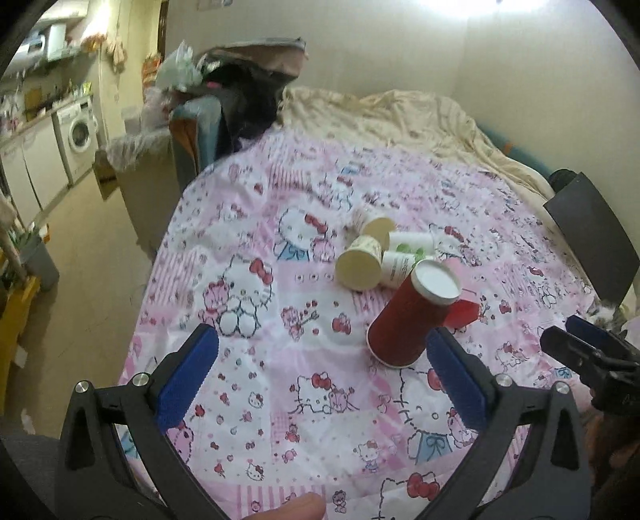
Q: Can the camera see the cup right now?
A: yes
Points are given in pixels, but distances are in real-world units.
Q: Please determine how far apart point (158,144) and point (387,293) are.
A: about 71.9 cm
Q: How far is point (385,101) from where the picture was taken?
A: about 124.5 cm
